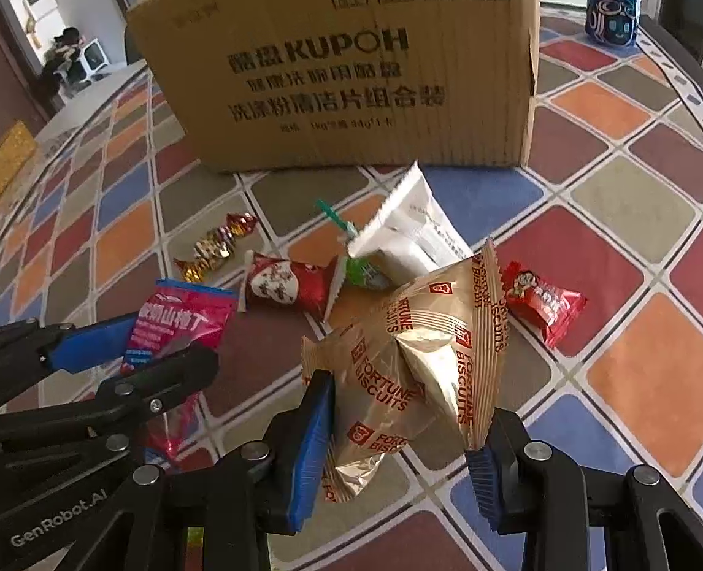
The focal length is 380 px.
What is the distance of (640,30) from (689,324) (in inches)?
17.83

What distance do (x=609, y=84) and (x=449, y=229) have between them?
0.252m

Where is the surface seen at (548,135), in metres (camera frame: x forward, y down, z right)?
(0.217, -0.102, 0.132)

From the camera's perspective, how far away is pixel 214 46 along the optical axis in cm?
17.4

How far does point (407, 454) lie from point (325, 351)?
0.061m

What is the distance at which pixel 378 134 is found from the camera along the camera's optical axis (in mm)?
209

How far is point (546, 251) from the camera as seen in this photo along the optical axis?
172 mm

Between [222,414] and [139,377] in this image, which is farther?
[222,414]

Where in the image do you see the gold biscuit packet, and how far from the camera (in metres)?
(421,365), 0.086 metres

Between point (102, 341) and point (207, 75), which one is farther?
point (207, 75)

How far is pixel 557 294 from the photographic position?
14.2 centimetres

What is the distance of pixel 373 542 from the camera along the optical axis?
0.123 m

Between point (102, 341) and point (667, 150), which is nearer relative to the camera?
point (102, 341)

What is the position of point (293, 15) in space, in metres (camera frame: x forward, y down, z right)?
(0.151, -0.133, -0.033)

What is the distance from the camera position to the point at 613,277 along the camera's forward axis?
0.154 meters

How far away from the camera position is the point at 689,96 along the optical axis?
0.695 ft

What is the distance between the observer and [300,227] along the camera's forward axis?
0.223 metres

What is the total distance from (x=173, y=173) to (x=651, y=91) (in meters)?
0.441
